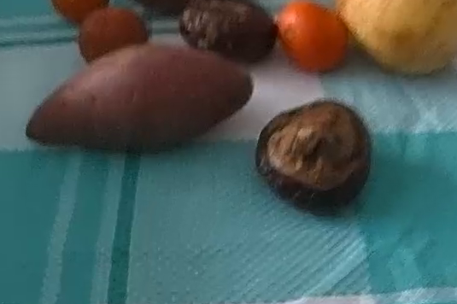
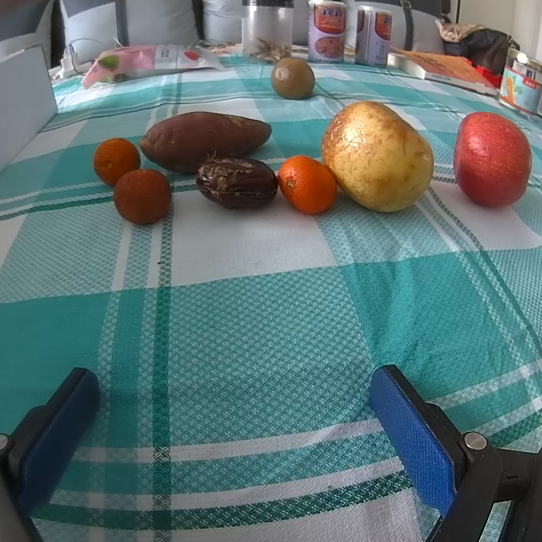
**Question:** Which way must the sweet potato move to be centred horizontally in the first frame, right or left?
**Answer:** right

